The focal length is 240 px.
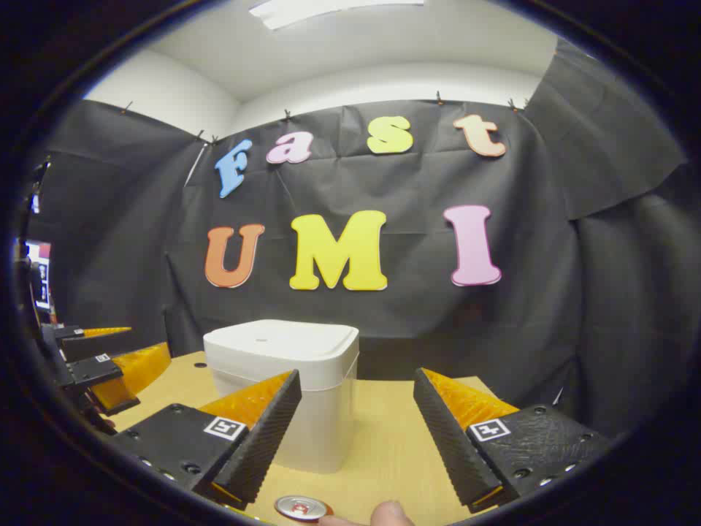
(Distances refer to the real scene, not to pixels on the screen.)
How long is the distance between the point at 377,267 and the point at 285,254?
1.187ft

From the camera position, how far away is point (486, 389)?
0.522 meters

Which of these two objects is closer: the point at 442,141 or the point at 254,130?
the point at 442,141

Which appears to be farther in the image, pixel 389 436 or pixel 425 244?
pixel 425 244

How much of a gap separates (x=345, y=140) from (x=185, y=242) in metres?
0.966

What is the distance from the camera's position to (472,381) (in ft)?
1.918

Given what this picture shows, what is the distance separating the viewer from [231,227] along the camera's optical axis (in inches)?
37.36

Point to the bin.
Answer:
(301, 394)

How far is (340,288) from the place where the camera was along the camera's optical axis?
0.799 meters

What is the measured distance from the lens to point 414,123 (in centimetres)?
81.2

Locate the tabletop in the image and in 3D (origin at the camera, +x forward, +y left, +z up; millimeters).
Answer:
[388,439], at (351, -75, -422)

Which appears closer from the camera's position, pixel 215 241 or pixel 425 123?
pixel 425 123

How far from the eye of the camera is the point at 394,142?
82.7cm

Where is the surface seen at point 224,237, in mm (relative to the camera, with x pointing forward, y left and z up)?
(939, 571, 133)

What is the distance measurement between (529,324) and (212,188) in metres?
1.560

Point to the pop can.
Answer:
(301, 507)

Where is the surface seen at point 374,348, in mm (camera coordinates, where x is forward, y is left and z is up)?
(714, -76, -316)

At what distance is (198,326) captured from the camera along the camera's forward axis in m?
0.901

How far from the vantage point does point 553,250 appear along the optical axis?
0.562 meters

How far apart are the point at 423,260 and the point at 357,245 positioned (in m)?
0.233
